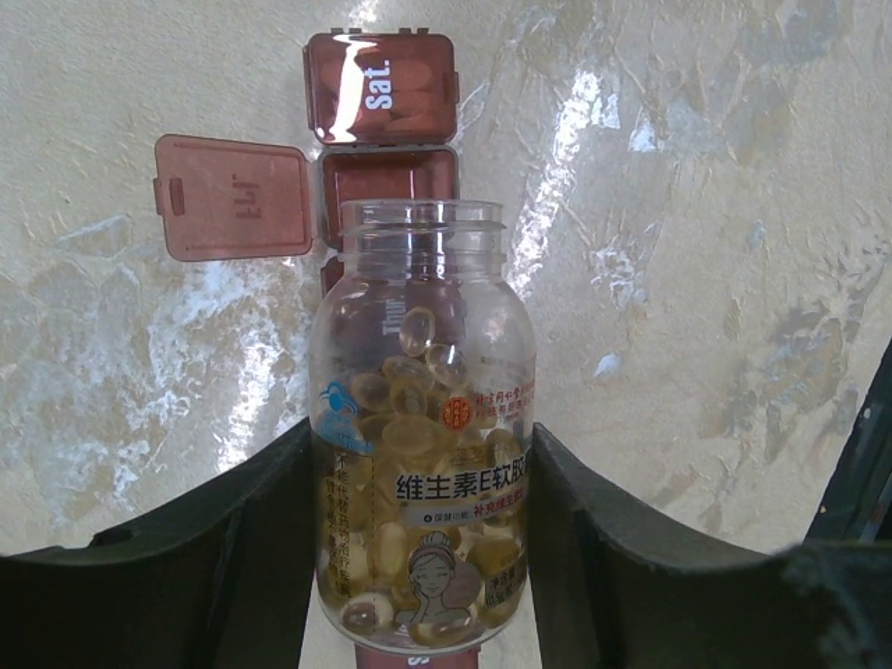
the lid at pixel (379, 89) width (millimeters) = 28
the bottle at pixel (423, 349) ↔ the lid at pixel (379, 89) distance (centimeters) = 7.9
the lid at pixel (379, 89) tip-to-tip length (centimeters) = 4.0
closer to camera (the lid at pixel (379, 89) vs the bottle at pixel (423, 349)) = bottle
